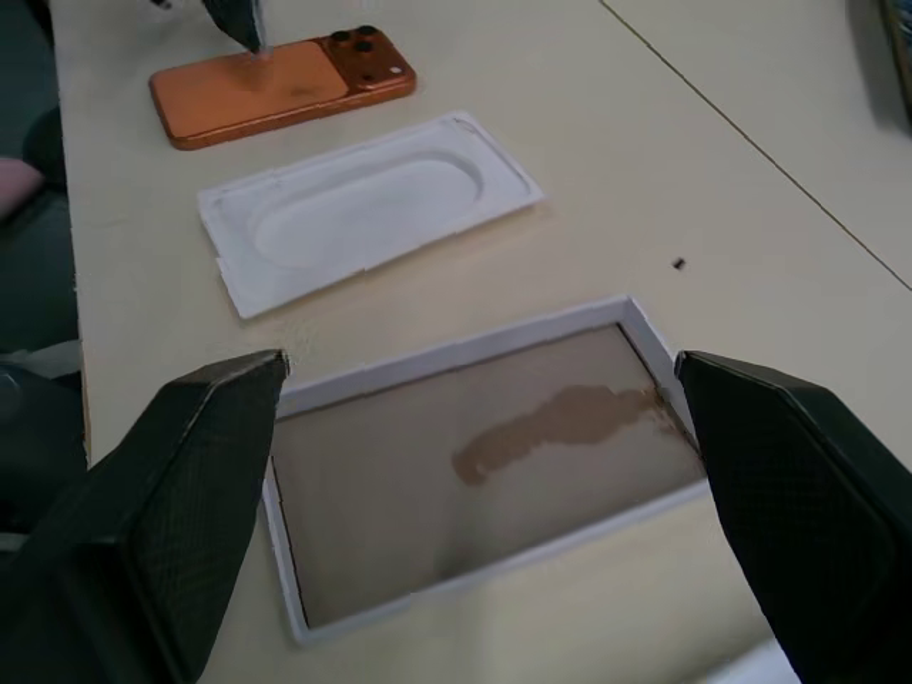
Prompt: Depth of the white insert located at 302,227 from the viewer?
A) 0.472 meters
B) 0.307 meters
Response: B) 0.307 meters

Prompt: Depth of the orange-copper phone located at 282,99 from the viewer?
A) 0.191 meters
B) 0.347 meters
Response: B) 0.347 meters

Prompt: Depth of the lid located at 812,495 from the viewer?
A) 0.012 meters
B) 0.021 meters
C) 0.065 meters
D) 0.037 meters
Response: C) 0.065 meters

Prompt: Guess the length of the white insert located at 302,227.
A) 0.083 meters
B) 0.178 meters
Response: B) 0.178 meters

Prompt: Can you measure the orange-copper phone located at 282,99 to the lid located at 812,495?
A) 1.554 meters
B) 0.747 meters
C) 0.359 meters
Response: C) 0.359 meters

